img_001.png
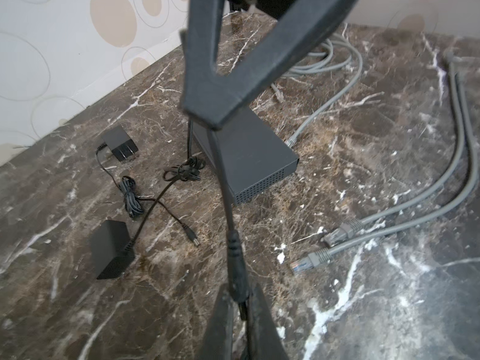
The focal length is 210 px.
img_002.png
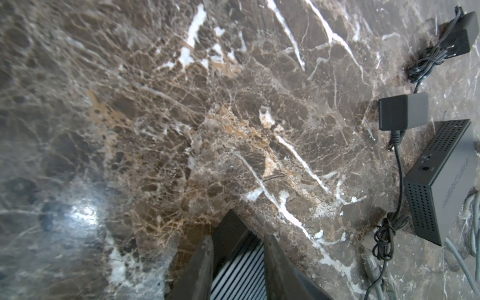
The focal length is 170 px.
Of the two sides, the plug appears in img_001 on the left.
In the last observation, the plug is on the right.
